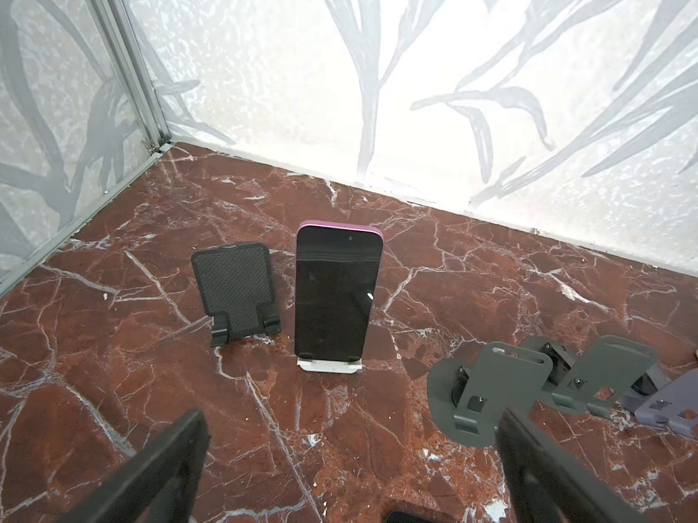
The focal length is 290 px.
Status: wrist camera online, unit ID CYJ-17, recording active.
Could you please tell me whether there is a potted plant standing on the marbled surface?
No, there is no potted plant on the surface.
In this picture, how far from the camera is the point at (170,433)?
8.1 centimeters.
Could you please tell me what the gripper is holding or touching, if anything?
Nothing; the gripper is empty.
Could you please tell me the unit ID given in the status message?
The unit ID is CYJ-17.
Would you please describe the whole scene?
A reddish-brown marbled surface with pale veins holds several small stands, and a phone with a pink edge is propped upright on a white one. Dark, blurry gripper fingers reach in from the bottom, and part of a dark object shows at the lower edge. Behind the surface are pale panels decorated with grey leaf-like patterns.
